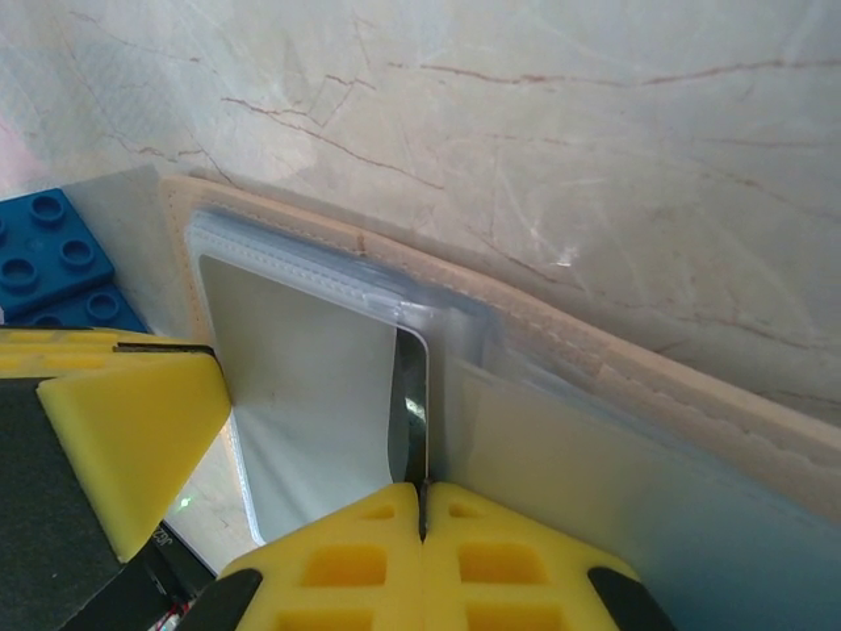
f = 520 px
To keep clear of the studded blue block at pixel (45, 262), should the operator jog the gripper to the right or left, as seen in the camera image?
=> right
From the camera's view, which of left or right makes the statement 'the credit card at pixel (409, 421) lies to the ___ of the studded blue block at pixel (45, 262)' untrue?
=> left
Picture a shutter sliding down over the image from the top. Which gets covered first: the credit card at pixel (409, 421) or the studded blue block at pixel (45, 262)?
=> the studded blue block
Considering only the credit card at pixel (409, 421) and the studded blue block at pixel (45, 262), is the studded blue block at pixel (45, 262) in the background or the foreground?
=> the background
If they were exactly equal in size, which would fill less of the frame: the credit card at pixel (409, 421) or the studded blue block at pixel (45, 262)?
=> the studded blue block
